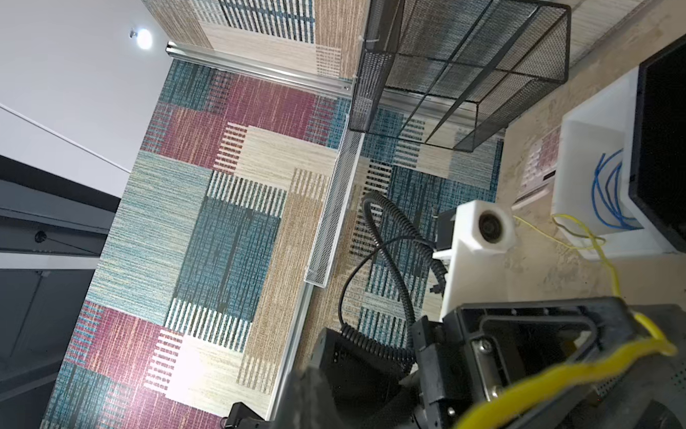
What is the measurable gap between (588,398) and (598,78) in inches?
23.01

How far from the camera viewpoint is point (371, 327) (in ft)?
2.895

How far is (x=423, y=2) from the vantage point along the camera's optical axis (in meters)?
0.601

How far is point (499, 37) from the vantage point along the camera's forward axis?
0.648m

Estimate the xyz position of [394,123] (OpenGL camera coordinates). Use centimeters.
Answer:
(13.6, 23.6, -96.5)

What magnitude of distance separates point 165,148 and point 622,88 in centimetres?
94.4

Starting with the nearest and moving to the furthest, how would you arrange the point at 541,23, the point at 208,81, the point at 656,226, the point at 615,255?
1. the point at 656,226
2. the point at 615,255
3. the point at 541,23
4. the point at 208,81

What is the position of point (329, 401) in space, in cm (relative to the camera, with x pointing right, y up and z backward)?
(-0.4, -4.0, -8.3)

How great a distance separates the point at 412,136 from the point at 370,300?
1.396 ft

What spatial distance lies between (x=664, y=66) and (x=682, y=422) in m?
0.308

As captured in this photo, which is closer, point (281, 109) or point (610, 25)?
point (610, 25)

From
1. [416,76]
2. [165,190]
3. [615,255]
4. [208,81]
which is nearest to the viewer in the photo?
[615,255]

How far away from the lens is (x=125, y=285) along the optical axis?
0.847 m

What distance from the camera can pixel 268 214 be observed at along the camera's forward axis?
35.60 inches

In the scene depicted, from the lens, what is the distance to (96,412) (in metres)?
0.801

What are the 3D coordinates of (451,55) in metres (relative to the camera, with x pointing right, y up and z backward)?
(0.218, 0.306, -0.725)

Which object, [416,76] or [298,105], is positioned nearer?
[416,76]

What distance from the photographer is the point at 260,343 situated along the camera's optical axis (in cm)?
85.4

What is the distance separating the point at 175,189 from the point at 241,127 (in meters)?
0.240

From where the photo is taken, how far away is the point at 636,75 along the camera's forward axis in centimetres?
40.8

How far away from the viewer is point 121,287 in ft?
2.775

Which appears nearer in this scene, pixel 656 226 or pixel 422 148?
pixel 656 226

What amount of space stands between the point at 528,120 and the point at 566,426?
740 millimetres
